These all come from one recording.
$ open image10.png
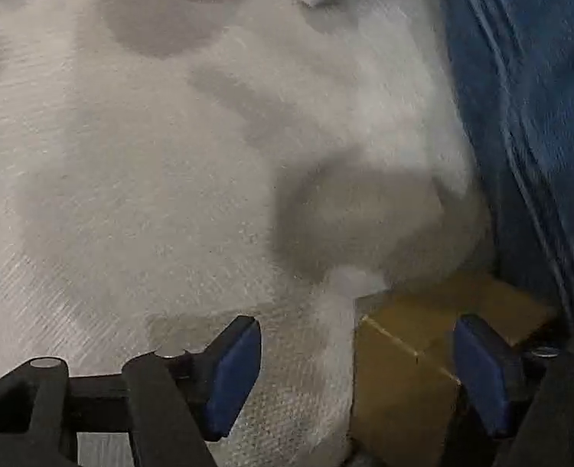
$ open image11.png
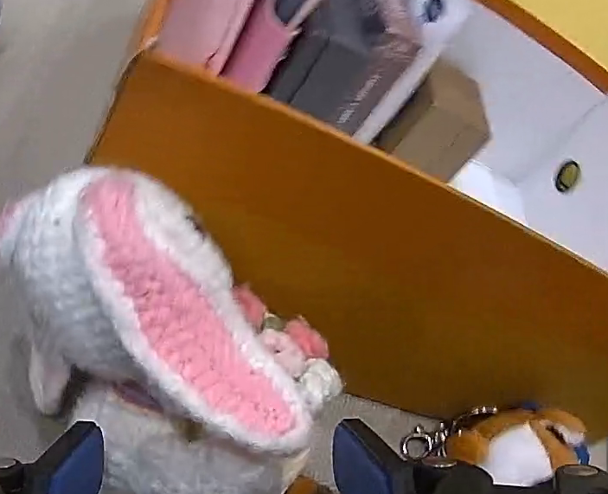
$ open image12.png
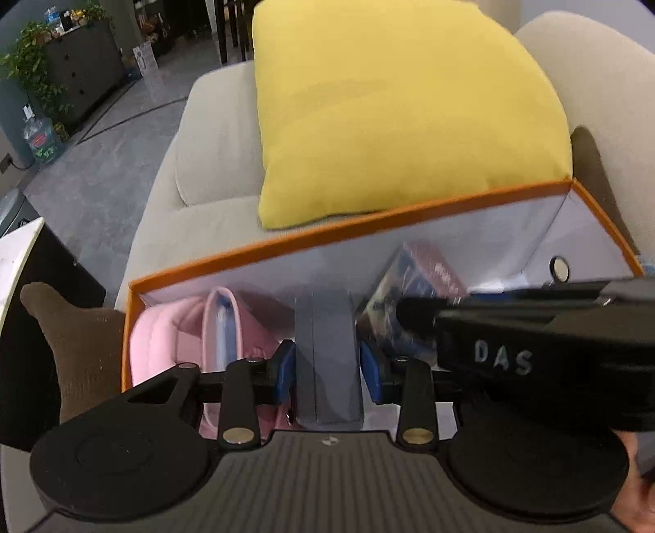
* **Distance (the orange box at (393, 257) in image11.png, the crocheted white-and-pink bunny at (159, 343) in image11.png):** 9.0 cm
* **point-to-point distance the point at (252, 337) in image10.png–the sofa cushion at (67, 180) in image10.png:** 7.4 cm
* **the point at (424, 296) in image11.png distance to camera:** 21.7 cm
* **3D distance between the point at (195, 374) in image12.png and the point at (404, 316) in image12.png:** 10.2 cm
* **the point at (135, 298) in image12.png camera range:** 14.1 cm
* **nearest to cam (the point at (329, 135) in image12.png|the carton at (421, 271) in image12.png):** the carton at (421, 271) in image12.png
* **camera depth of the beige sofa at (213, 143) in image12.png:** 37.9 cm
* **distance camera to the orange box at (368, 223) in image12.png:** 15.0 cm
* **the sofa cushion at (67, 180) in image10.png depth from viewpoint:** 15.6 cm
